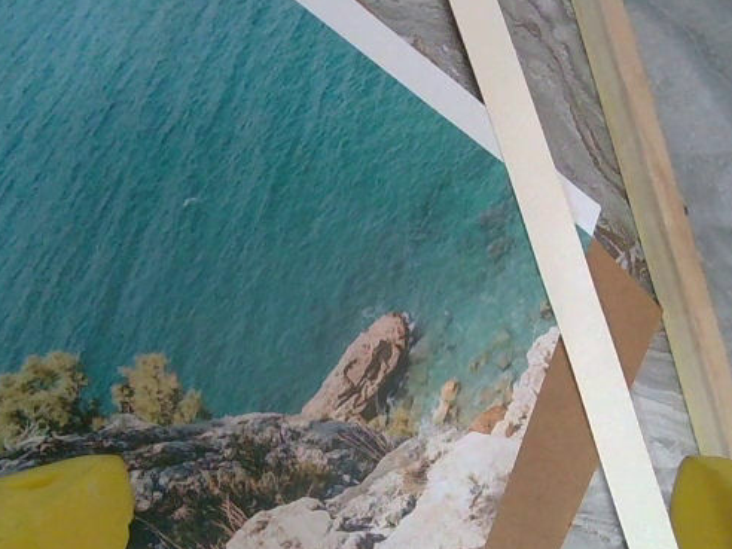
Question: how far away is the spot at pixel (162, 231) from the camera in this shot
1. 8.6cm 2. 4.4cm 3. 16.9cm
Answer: 3. 16.9cm

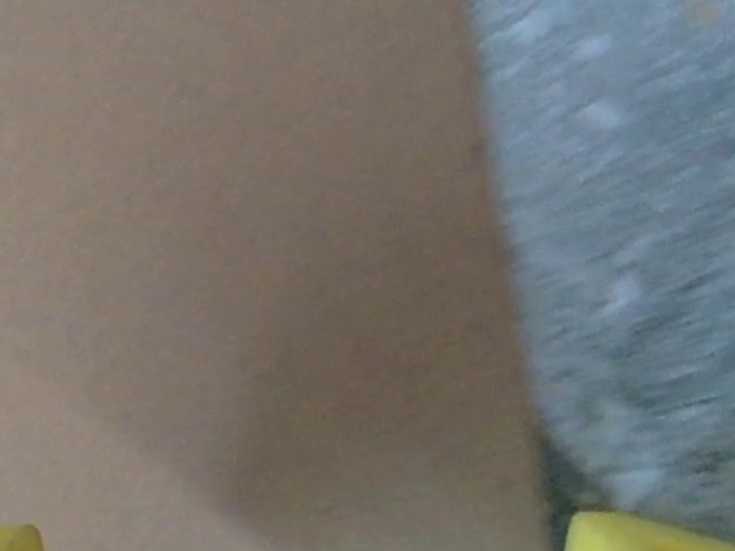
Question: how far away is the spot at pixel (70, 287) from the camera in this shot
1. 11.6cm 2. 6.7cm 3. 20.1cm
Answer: 1. 11.6cm

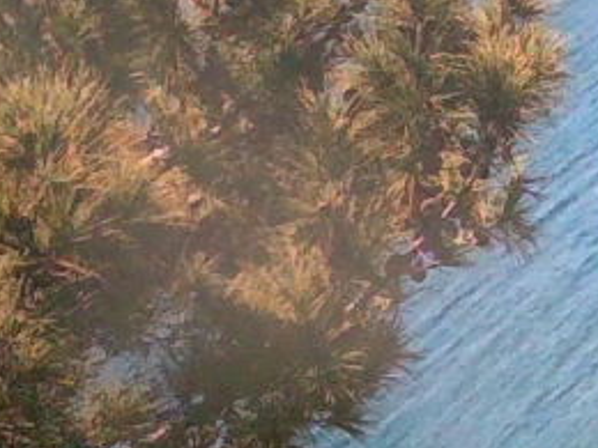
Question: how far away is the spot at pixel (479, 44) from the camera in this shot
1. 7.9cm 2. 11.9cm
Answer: 2. 11.9cm

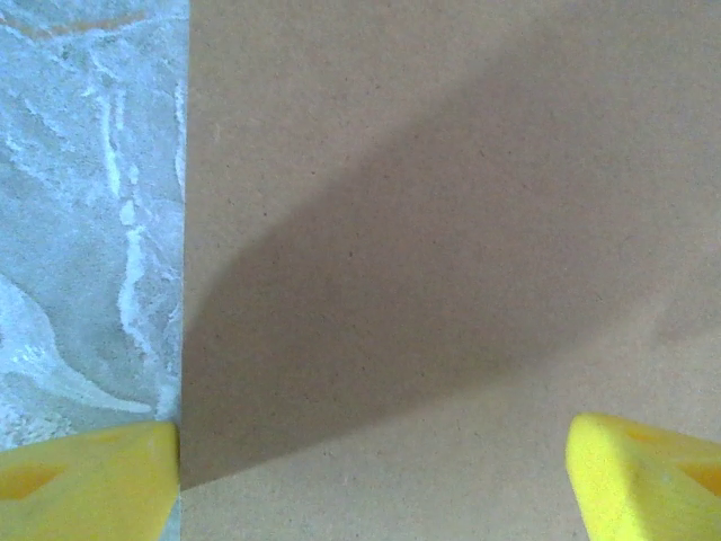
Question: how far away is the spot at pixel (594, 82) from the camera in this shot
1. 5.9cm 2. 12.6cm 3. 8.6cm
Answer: 3. 8.6cm

